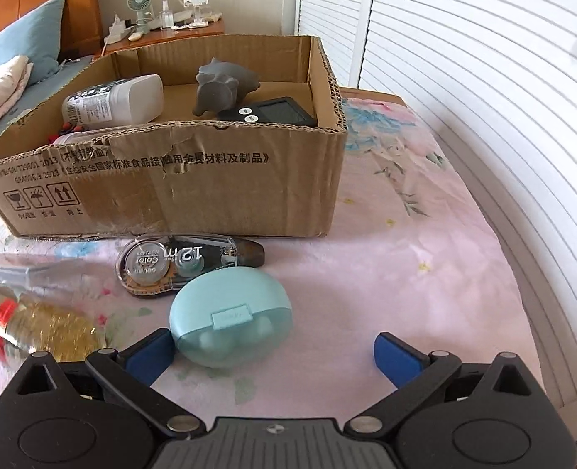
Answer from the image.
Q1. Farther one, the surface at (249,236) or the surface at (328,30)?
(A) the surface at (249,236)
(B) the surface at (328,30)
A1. B

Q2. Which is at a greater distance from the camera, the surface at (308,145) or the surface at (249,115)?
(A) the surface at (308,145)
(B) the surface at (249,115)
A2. B

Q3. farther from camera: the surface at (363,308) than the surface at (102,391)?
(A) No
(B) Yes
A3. B

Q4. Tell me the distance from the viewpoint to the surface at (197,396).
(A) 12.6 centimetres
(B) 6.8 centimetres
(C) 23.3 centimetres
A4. A

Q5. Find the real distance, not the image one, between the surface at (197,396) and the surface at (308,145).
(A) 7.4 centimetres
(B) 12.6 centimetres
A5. B

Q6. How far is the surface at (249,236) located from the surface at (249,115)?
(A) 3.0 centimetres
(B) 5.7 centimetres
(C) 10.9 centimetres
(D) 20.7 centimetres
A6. C

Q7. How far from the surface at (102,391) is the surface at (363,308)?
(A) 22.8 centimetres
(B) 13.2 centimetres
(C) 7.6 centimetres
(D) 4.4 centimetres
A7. B

